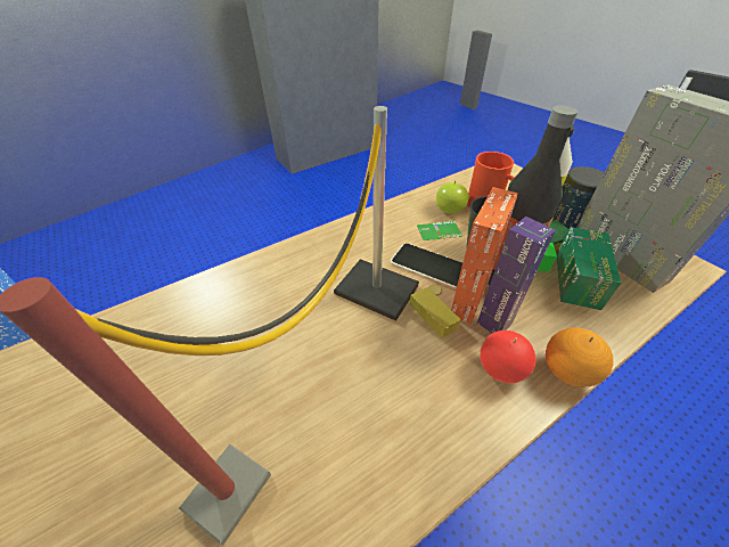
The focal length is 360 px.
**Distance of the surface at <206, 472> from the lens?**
343mm

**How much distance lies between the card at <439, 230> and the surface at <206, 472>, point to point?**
593mm

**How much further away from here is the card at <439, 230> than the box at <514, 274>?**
281mm

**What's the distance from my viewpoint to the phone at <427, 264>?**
676mm

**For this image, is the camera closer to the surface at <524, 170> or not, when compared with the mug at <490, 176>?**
Yes

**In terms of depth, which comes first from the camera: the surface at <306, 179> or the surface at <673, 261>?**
The surface at <673, 261>

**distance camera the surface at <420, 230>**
762mm

